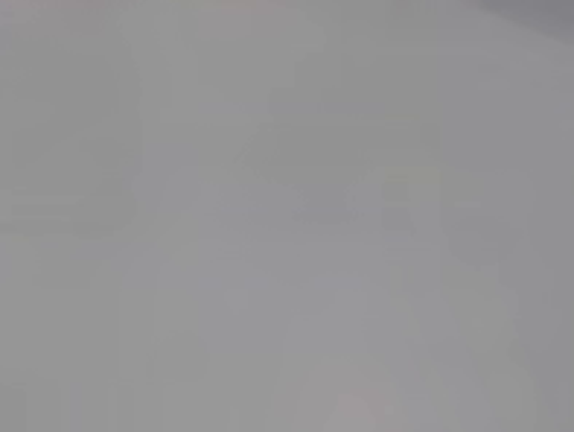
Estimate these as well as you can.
> Which would the camera see as farther away: the point at (x=388, y=372) or the point at (x=441, y=141)?
the point at (x=441, y=141)
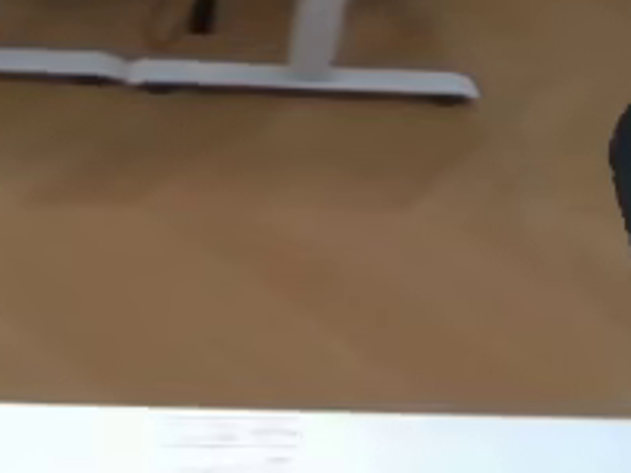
> Which would the camera see as farther away: the point at (x=332, y=29) or the point at (x=4, y=222)?
the point at (x=332, y=29)
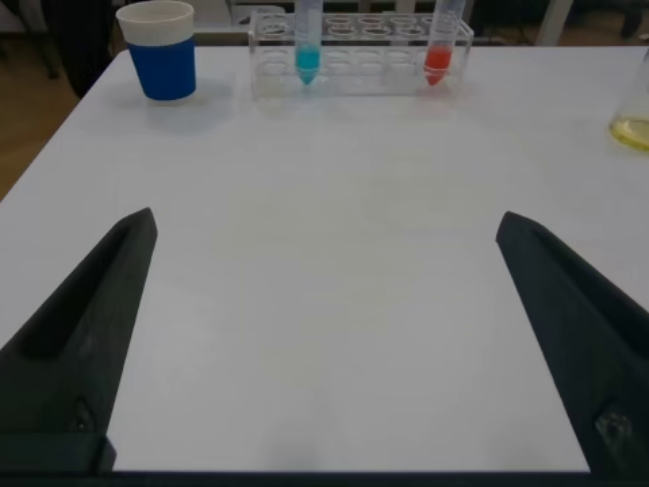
> Which would the camera see as farther away: the point at (x=304, y=329) or the point at (x=465, y=275)?
the point at (x=465, y=275)
